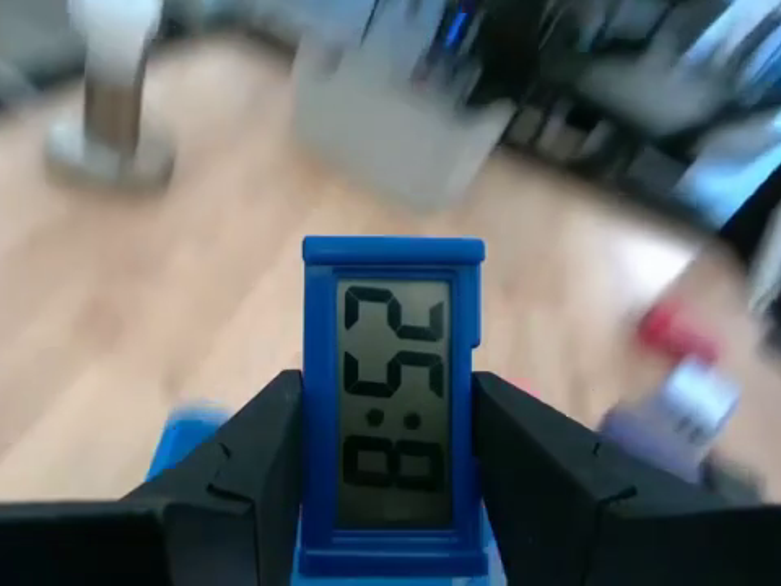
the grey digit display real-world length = 1.8 in
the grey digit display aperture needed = 0.8 in
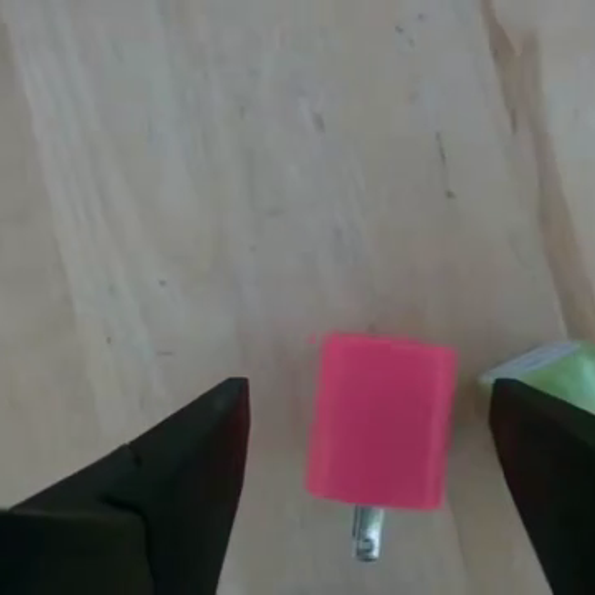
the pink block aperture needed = 1.3 in
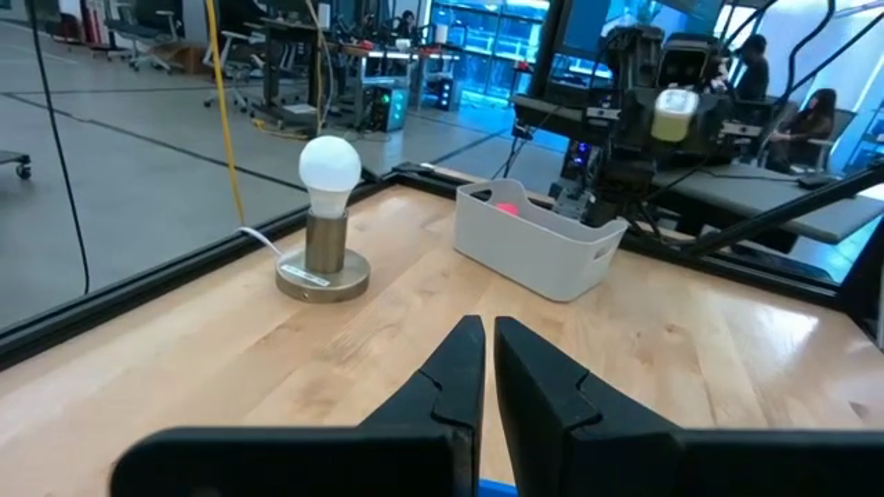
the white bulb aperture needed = 2.1 in
